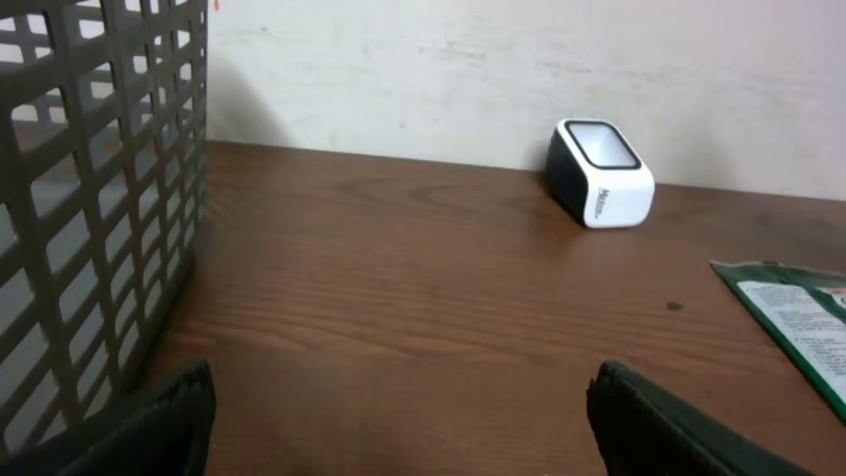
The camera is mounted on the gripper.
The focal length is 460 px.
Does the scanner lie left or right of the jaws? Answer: Right
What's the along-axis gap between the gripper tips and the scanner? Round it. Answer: 38 cm
